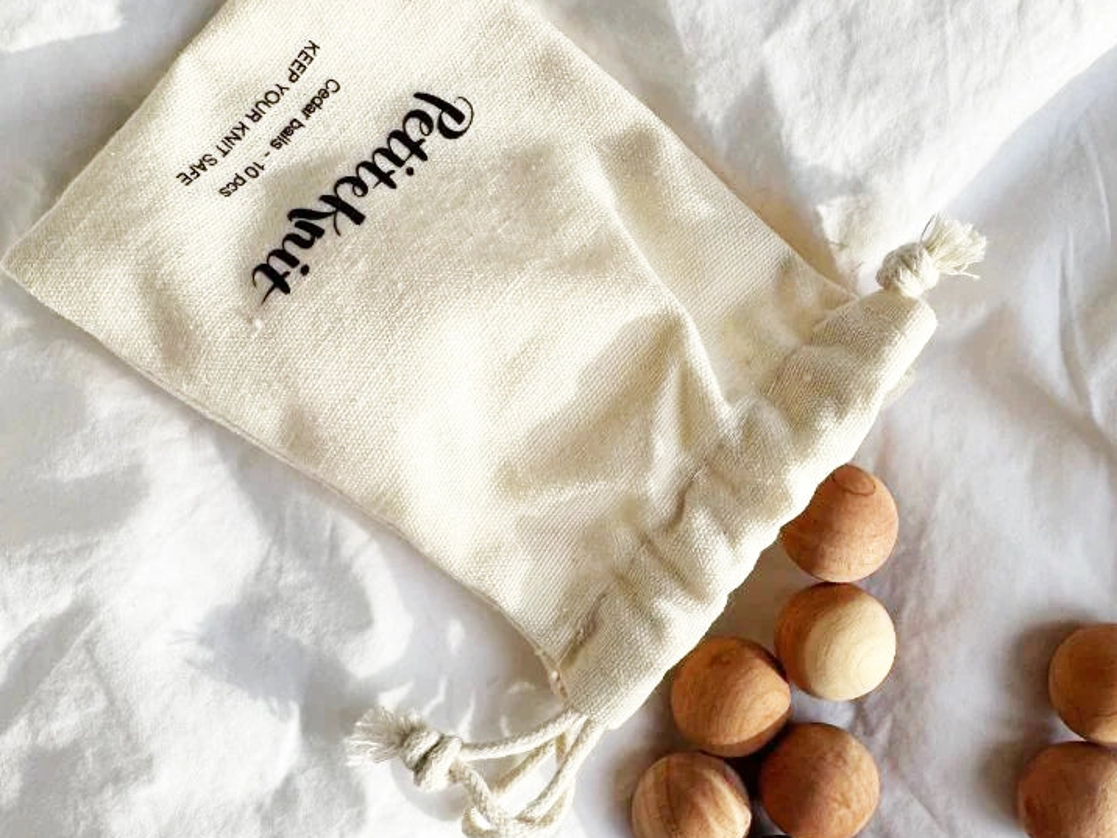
I want to know how far the cotton cord knot at x=481, y=790 is from the camera. Use mm. No need to be exact.
Answer: ~373mm
